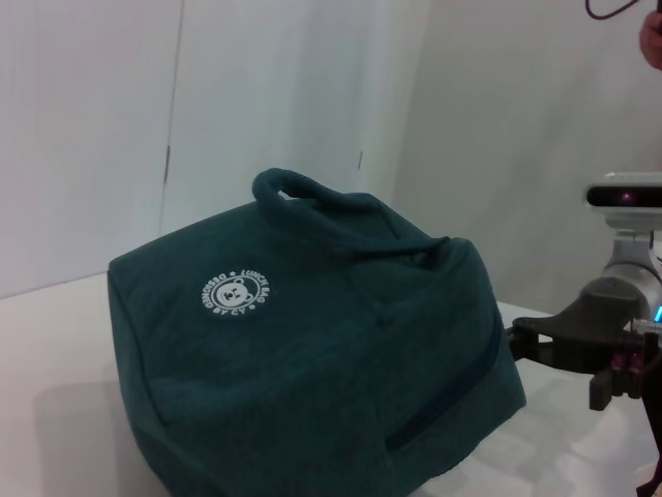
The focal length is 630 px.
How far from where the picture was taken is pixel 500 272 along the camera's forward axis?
1489 mm

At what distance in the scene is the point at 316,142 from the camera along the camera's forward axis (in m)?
1.097

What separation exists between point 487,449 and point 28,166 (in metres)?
0.454

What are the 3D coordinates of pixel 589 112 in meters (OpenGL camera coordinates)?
(0.575, 0.303, -1.387)

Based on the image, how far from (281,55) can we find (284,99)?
7.0 cm

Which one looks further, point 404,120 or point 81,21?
point 404,120

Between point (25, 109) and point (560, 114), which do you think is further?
point (560, 114)

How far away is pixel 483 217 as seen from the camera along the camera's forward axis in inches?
58.22

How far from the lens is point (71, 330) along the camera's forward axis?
542 millimetres

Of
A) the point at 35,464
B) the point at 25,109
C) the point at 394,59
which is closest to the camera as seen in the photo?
the point at 35,464

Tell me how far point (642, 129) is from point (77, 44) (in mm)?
1208

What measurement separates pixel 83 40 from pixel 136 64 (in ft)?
0.244

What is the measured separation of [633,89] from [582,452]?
1104 millimetres

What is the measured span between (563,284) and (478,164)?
1.104ft

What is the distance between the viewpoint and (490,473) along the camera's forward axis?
0.436 meters

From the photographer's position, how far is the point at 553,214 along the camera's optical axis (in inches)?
56.52

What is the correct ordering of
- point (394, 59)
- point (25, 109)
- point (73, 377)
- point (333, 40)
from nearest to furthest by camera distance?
point (73, 377)
point (25, 109)
point (333, 40)
point (394, 59)

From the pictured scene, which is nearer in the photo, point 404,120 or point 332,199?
point 332,199

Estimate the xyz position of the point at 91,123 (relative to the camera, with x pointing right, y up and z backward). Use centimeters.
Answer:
(-22.7, 12.5, -61.9)

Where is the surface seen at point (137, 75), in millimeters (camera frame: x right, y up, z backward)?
(-195, 183, -658)

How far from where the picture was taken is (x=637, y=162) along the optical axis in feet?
4.538

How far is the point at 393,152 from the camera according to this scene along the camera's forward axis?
148.6 centimetres

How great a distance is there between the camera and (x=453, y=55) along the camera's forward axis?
1431 millimetres
